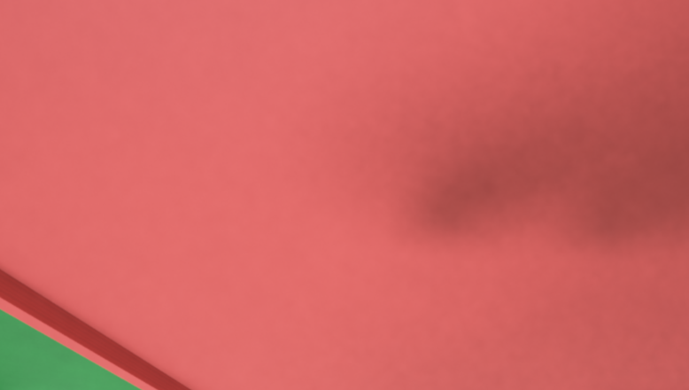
From where the picture was taken, the tray located at column 359, row 191 is about 0.145 m away.
The camera sees the point at column 109, row 250 at a depth of 0.175 m.
The point at column 212, row 19 appears at a camera distance of 0.108 m.
The point at column 42, row 300 is more remote from the camera than the point at column 416, row 31 by 0.093 m.
Of the point at column 323, row 13 and the point at column 77, row 312, the one farther from the camera is the point at column 77, row 312.
The depth of the point at column 114, row 258 is 0.178 m.
Between the tray located at column 359, row 191 and the point at column 114, row 258, the distance is 0.077 m.
